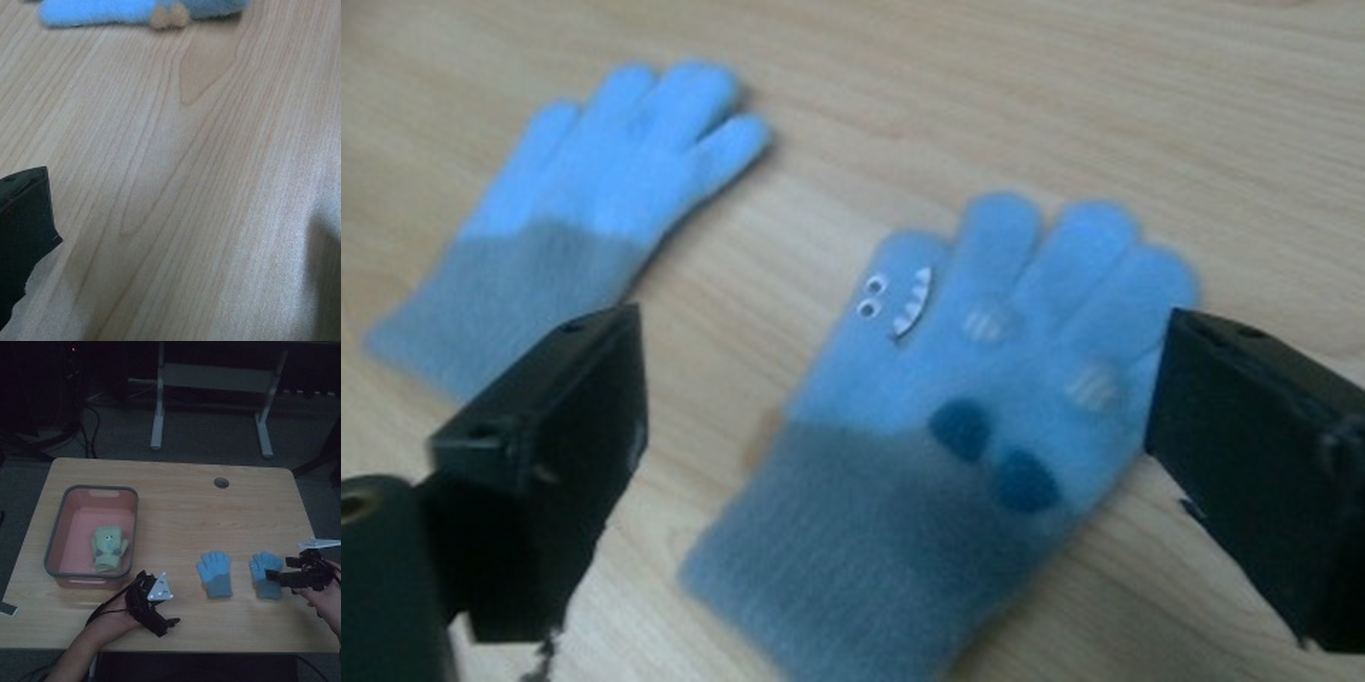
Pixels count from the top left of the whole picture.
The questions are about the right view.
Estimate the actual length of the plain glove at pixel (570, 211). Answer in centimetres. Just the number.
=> 12.7
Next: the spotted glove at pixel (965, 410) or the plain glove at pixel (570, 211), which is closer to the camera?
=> spotted glove
